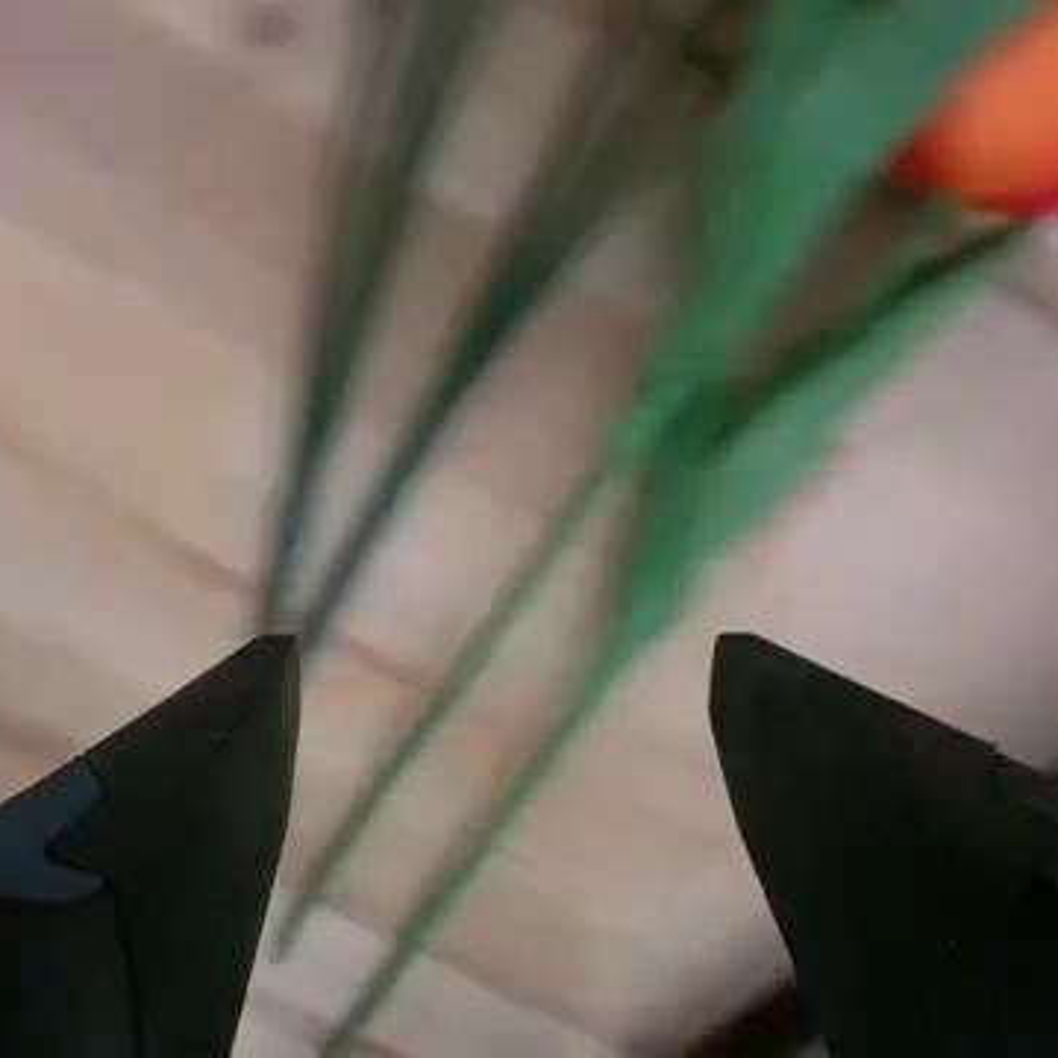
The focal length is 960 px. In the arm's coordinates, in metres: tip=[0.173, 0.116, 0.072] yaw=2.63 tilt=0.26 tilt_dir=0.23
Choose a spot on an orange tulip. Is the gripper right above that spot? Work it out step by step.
Orange tulip: at (1027, 136)
Where the gripper would land: (579, 406)
Gap right in the picture ≈ 0.057 m
Gap up in the picture ≈ 0.052 m
Picture right, in the arm's axes = (cos(yaw), sin(yaw)) = (cos(2.63), sin(2.63)) = (-0.872, 0.490)
Picture up, in the arm's axes = (-sin(yaw), cos(yaw)) = (-0.490, -0.872)
Move = gap right × picture right + gap up × picture up = 0.057 × (-0.872, 0.490) + 0.052 × (-0.490, -0.872) = (-0.075, -0.017) m
Goal = tip + move = (0.173, 0.116) + (-0.075, -0.017) = (0.098, 0.099) m
Length of the move = √((-0.075)² + (-0.017)²) = 0.077 m
Lined up (within 0.02 m)? 0.077 ≥ 0.02, so no
